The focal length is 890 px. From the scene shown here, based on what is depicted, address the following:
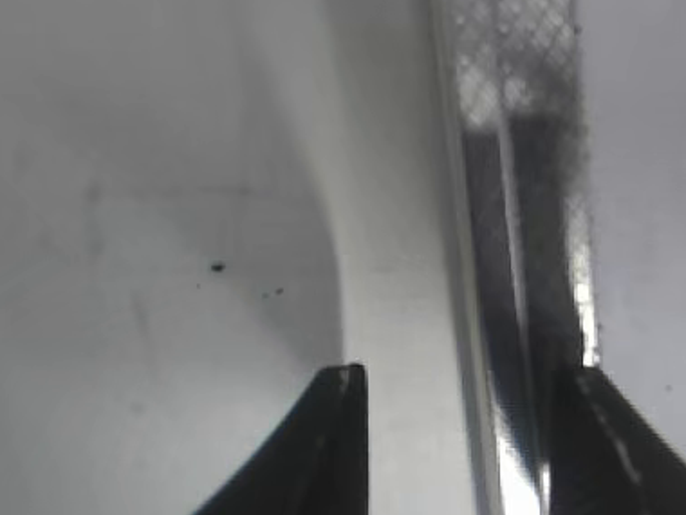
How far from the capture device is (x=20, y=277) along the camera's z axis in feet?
0.418

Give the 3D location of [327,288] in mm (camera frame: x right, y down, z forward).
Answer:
(-2, 4, 129)

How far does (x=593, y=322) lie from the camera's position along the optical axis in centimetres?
12.4

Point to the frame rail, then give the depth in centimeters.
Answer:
(519,64), 10.7 centimeters

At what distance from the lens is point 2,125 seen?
4.71 inches

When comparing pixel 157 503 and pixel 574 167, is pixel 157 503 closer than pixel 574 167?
No

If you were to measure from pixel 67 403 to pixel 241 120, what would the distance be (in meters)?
0.049

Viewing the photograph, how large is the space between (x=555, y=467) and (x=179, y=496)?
6.0cm

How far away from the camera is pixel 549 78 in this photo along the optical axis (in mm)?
108

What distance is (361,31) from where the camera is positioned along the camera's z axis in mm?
111

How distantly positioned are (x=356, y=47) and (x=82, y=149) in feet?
0.127

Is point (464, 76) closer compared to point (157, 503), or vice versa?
point (464, 76)

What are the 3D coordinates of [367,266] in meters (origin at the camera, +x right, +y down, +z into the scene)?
(0.003, 0.001, 0.127)

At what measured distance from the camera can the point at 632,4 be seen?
107 millimetres

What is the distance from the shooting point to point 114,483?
14.0cm

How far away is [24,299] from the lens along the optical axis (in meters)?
0.128
